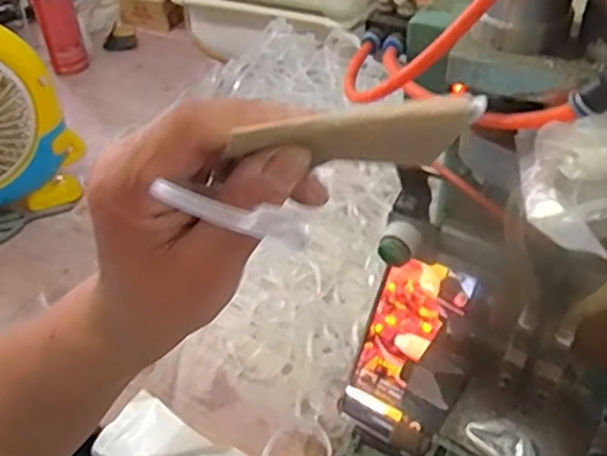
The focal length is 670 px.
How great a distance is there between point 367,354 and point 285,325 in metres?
0.140

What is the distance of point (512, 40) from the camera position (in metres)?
0.289

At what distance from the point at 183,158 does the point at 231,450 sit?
0.456m

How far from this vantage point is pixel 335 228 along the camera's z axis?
76.9 centimetres

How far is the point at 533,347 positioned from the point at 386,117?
0.685 feet

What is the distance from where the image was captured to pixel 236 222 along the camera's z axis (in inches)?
7.06

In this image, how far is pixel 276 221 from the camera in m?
0.180

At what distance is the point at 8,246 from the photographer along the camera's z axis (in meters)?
0.844

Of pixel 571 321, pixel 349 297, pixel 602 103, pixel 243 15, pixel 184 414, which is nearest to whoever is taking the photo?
pixel 602 103

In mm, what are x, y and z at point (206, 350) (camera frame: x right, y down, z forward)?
(-102, 128, 706)

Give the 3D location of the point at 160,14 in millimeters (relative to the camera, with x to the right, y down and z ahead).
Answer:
(-280, -416, 1283)

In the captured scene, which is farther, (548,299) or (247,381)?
(247,381)

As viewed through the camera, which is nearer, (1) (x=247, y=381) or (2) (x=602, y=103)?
(2) (x=602, y=103)

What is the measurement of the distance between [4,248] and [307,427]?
473mm

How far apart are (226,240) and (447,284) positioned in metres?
0.347

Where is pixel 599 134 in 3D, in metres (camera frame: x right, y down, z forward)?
(0.111, -0.036, 0.261)

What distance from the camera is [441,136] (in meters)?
0.213

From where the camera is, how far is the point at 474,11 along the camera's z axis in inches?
9.99

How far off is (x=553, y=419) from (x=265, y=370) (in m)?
0.325

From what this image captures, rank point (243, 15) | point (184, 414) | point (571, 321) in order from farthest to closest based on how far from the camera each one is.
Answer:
point (243, 15) → point (184, 414) → point (571, 321)

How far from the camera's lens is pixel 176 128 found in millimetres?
204

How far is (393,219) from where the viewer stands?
1.291ft

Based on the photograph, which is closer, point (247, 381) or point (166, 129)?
point (166, 129)
